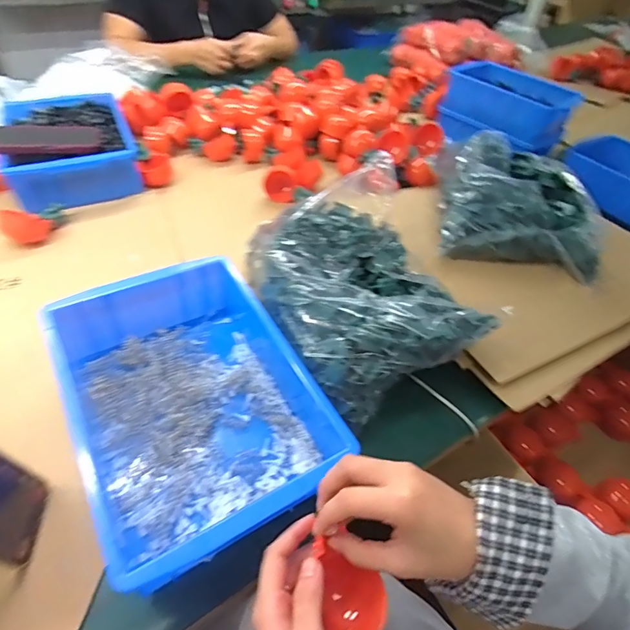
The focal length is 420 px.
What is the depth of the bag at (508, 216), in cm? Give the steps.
Edge pixels: (439, 217), (601, 217)
Real span ≈ 26.7 cm
Span in pixels = 601 - 439 = 162 px
Depth = focal length · real span / span in pixels = 420 · 26.7 / 162 = 69.2 cm
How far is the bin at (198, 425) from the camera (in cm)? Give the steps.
Edge pixels: (88, 290), (238, 540)
Real span ≈ 29.3 cm
Span in pixels = √((238 - 88)² + (540 - 290)²) = 292 px
Depth = focal length · real span / span in pixels = 420 · 29.3 / 292 = 42.1 cm
